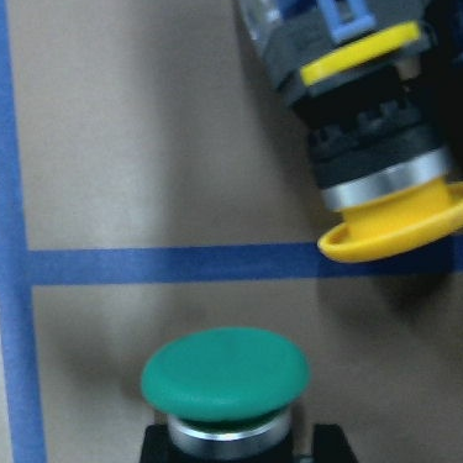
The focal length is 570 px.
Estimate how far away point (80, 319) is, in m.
0.163
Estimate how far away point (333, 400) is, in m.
0.164
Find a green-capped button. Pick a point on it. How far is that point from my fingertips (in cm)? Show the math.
Where the fingertips would meet: pixel (248, 453), depth ≈ 16.0 cm
Green-capped button: pixel (219, 374), depth ≈ 13.8 cm
Ahead = object depth − fingertip depth = 13.8 − 16.0 = -2.2 cm
Right of the fingertips ≈ -0.9 cm
Down from the fingertips ≈ -2.7 cm
Distance = √(ahead² + right² + down²) = √((-2.2)² + (-0.9)² + (-2.7)²) = 3.6 cm
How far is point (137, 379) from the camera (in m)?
0.165
